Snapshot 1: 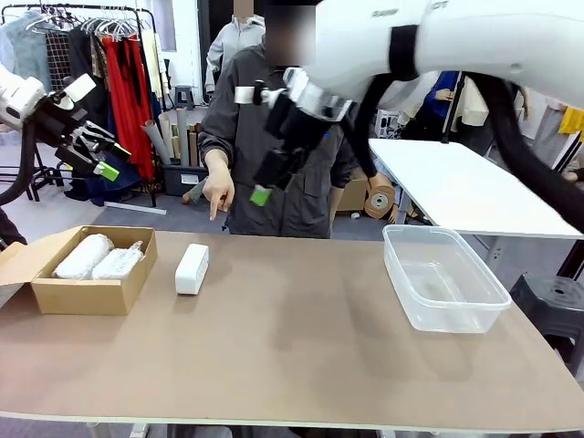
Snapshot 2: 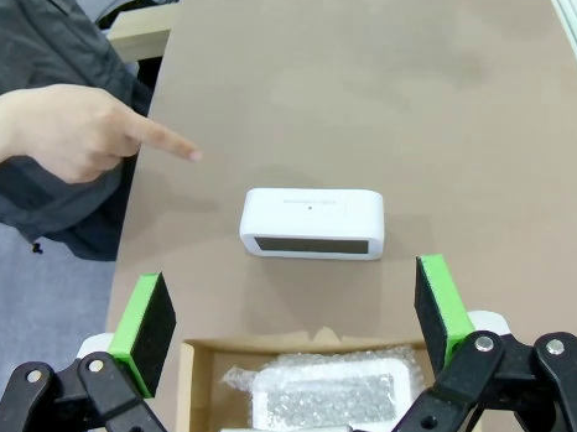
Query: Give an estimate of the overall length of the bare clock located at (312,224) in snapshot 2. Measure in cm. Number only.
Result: 13.2
